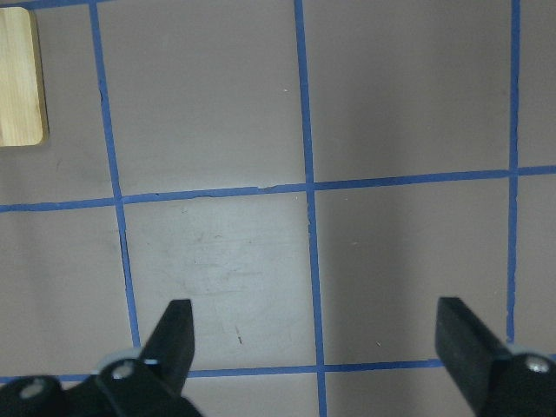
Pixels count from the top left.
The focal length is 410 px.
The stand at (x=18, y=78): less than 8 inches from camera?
no
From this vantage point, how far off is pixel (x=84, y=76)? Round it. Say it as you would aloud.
nineteen inches
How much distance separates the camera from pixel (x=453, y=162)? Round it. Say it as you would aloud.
nineteen inches
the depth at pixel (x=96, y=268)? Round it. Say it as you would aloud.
twenty inches
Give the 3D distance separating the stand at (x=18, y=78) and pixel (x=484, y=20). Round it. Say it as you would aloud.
twenty-one inches
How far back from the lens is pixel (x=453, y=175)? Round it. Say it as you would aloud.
nineteen inches
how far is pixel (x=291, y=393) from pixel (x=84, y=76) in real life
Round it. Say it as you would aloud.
nineteen inches
